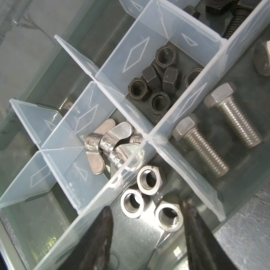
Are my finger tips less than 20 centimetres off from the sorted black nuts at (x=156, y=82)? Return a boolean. true
